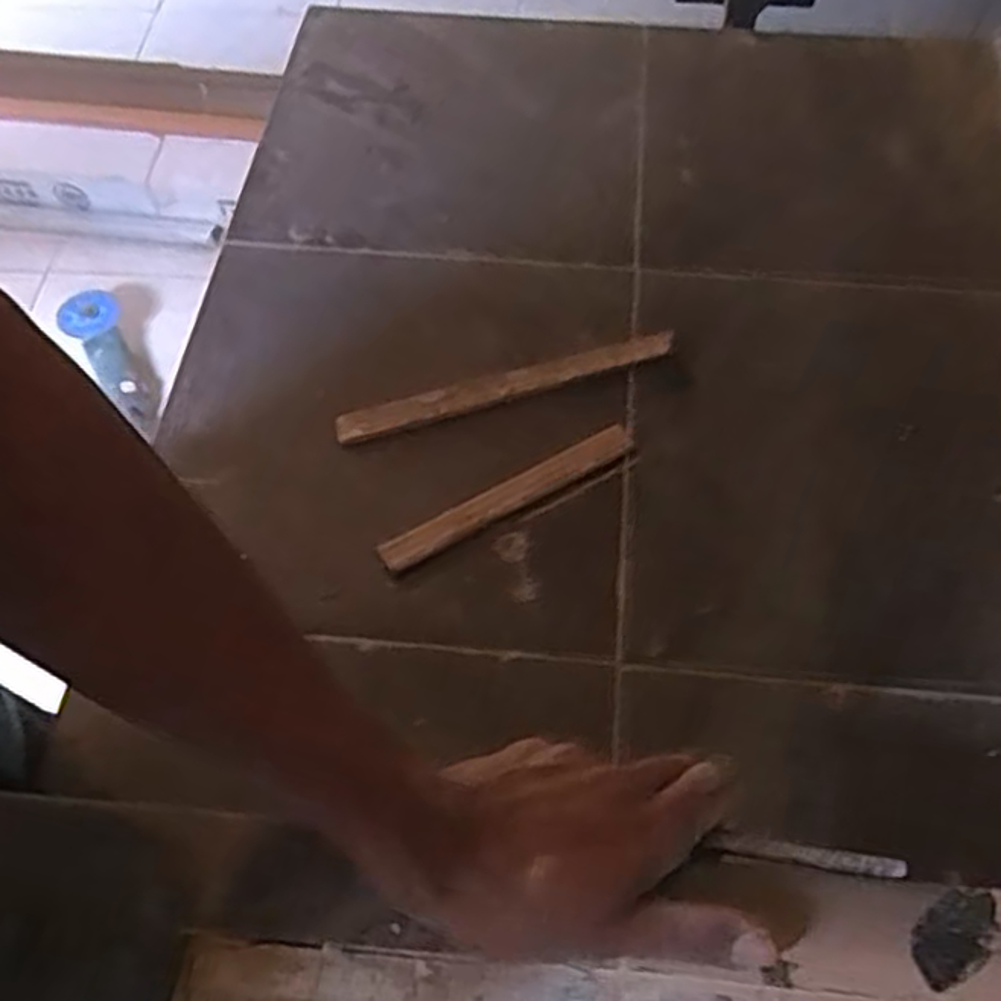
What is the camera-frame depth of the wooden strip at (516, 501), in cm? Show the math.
Opposite edges: (383, 564), (632, 435)
Physical span parallel to the image plane ~ 16.8 cm
Span in the image = sqrt((632 - 383)**2 + (564 - 435)**2) = 280 px
Focal length ~ 970 px
Depth = focal length * physical span / span in the image = 970 * 16.8 / 280 = 58.2 cm
